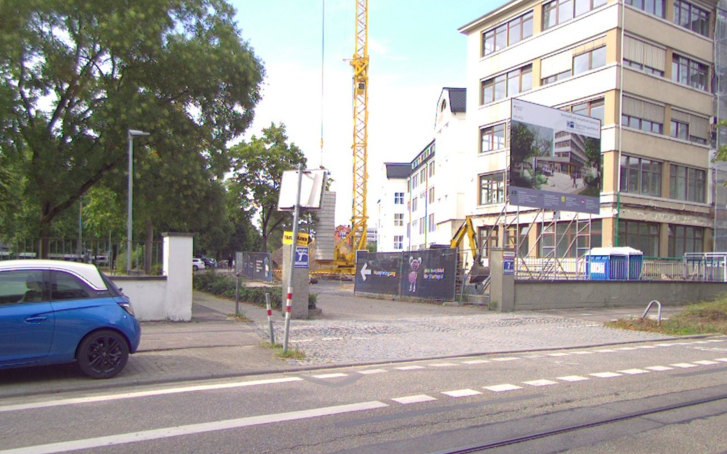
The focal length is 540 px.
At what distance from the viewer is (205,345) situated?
8825mm

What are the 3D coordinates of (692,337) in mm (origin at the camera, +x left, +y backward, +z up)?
(-7429, -12917, -2442)

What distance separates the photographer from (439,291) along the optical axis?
66.1 feet

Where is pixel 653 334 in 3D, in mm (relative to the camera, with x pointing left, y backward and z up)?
(-6967, -13633, -2521)

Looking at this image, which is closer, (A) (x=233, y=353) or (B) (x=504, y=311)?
(A) (x=233, y=353)

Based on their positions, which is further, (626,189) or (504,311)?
(626,189)

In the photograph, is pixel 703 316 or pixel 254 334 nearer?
pixel 254 334

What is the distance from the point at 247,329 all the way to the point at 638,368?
682 cm

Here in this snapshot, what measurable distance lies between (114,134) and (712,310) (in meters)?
18.8

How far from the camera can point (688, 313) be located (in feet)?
56.7

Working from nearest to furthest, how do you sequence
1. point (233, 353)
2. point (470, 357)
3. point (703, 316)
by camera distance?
point (233, 353), point (470, 357), point (703, 316)

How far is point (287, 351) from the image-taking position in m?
8.79

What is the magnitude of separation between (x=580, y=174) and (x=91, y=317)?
1880 centimetres

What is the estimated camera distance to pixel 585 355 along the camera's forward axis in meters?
9.52

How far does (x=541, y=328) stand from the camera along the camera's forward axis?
1353cm

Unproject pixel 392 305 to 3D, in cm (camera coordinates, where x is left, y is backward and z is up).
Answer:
(-87, -1701, -238)

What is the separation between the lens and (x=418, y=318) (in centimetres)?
1389

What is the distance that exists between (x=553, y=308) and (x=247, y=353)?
12.5m

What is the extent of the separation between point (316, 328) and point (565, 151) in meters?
13.4

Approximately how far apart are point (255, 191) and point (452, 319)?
29816 mm

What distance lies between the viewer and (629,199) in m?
38.3

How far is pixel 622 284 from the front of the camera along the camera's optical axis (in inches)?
850

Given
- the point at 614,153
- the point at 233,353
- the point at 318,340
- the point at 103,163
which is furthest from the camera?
the point at 614,153
